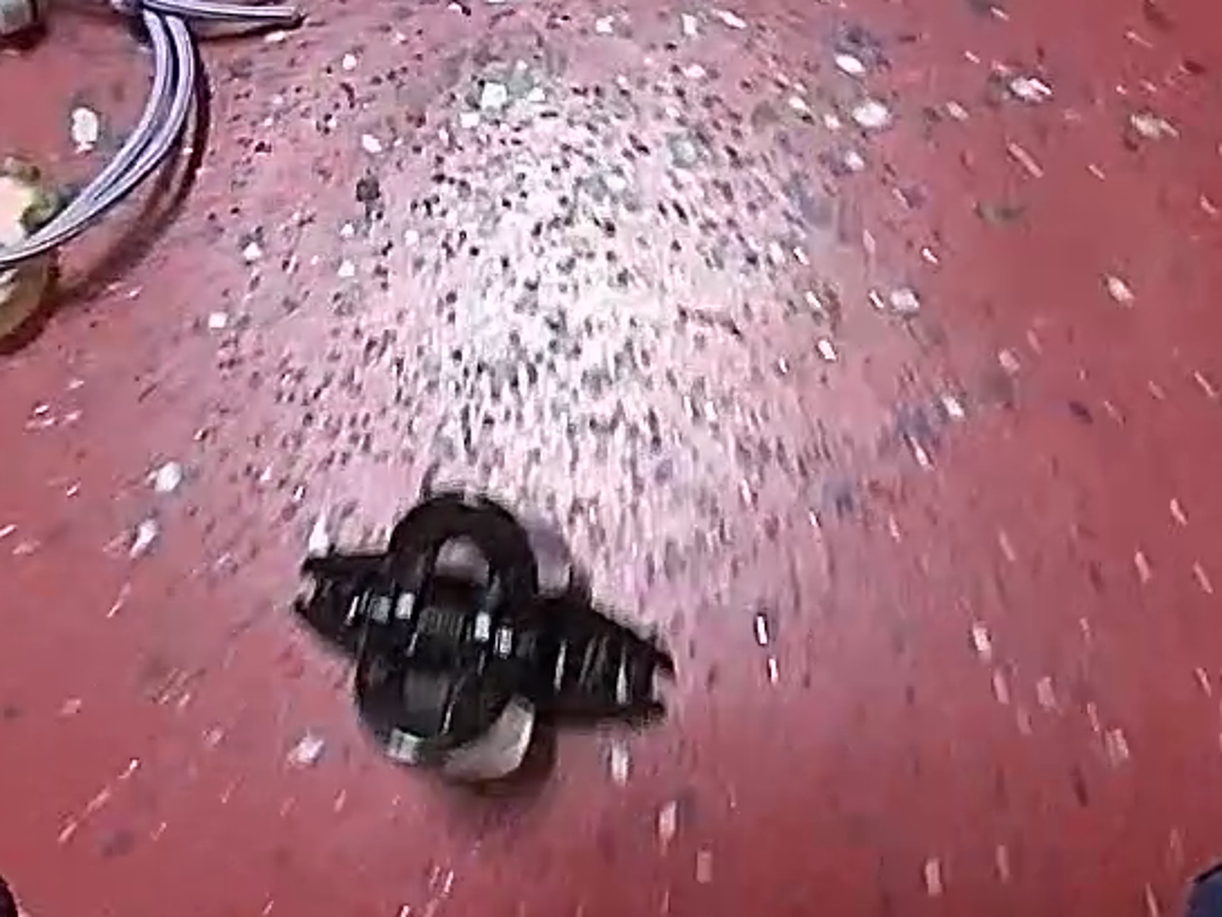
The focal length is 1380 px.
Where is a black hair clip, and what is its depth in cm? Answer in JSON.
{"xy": [476, 642], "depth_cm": 13.4}
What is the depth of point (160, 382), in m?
0.166
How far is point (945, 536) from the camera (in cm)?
15.5
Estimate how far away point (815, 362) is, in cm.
16.0
